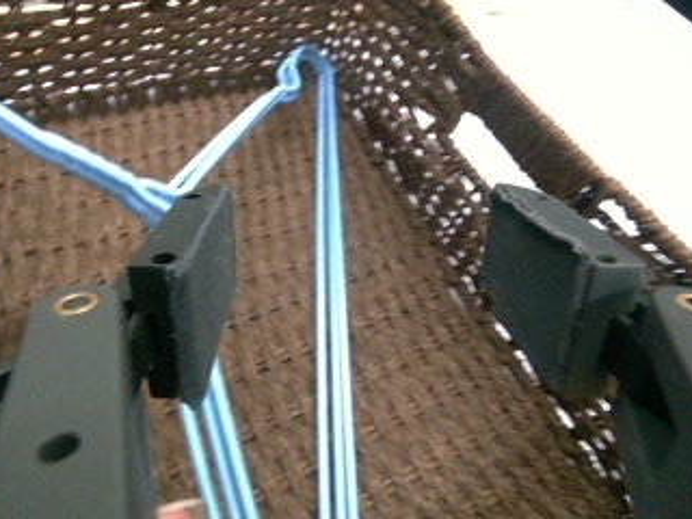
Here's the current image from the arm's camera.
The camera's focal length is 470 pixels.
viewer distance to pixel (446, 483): 22 centimeters
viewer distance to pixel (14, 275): 22 centimeters
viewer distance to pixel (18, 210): 24 centimeters
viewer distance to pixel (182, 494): 19 centimeters
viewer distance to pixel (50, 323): 7 centimeters
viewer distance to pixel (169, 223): 9 centimeters
